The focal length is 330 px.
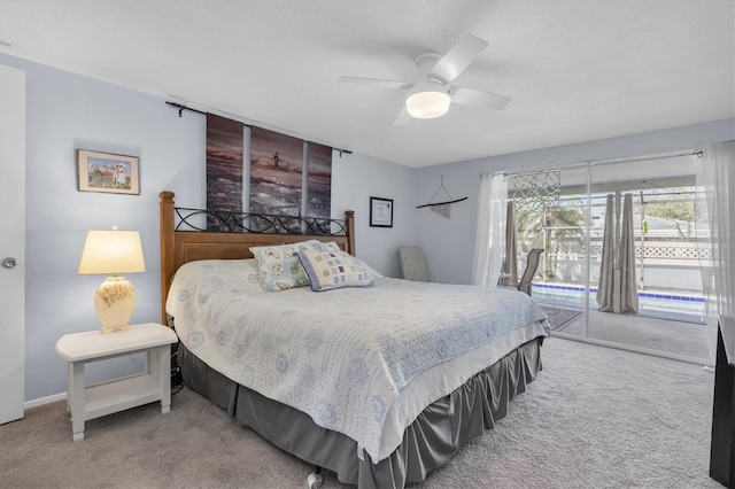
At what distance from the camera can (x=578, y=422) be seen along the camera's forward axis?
2158mm

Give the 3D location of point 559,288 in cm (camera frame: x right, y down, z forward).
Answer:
(272, 63, 473)

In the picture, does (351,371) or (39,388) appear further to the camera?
(39,388)

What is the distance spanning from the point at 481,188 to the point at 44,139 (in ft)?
14.7

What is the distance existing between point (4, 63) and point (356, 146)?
308cm

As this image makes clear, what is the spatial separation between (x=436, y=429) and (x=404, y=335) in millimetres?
514

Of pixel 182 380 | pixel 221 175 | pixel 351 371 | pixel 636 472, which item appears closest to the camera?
pixel 351 371

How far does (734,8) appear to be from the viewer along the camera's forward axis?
1672mm

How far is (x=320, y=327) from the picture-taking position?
1597 mm

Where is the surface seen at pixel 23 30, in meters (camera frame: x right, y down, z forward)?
(-1.99, -1.24, 1.94)

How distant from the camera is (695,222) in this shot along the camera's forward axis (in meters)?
3.29

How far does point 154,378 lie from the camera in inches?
93.7

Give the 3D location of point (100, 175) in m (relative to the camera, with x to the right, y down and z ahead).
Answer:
(-2.00, -0.52, 2.51)

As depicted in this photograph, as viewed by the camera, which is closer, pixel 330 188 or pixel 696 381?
pixel 696 381

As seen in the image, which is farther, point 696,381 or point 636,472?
point 696,381

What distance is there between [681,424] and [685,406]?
342 millimetres

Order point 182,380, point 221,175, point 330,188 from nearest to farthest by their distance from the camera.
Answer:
point 182,380 → point 221,175 → point 330,188

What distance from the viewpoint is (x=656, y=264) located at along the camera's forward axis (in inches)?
166

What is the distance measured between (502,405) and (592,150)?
10.7 ft

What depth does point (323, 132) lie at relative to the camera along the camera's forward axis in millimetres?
3734

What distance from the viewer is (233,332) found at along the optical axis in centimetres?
200

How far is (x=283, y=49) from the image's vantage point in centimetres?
211

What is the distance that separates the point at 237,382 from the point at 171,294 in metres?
1.07
